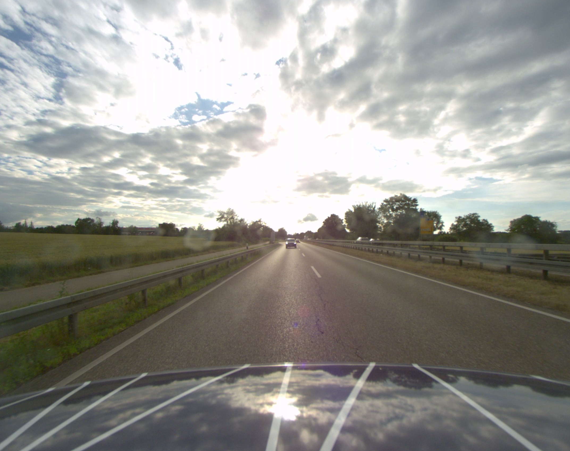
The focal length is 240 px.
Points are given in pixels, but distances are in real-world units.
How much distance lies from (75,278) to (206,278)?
7.99 meters

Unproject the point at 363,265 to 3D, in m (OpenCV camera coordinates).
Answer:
(4.46, 2.27, 13.41)

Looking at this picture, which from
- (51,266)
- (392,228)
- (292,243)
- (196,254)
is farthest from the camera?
(392,228)

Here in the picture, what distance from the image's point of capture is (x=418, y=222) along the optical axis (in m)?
40.8

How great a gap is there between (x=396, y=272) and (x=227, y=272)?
26.3ft

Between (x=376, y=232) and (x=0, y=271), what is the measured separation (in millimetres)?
64345

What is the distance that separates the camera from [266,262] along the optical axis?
57.2 feet

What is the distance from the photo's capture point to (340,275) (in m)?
10.3

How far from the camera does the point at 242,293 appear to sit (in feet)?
24.6

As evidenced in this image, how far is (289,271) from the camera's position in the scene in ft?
39.5

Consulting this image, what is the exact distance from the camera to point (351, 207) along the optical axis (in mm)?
67141

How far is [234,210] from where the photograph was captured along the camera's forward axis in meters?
80.5

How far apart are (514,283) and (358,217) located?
60437 mm

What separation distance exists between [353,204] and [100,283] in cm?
6246

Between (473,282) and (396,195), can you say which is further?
(396,195)

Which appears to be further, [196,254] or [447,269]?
[196,254]

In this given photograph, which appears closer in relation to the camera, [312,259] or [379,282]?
[379,282]

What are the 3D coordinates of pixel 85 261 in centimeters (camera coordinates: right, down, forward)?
(-1241, 227, 1540)

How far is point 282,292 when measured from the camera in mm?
7475

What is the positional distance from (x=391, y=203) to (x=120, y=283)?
45732mm

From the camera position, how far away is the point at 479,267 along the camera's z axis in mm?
11561

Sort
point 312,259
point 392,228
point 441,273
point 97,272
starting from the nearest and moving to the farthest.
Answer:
point 441,273
point 97,272
point 312,259
point 392,228

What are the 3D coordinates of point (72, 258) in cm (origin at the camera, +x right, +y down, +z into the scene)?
(-1292, 202, 1506)
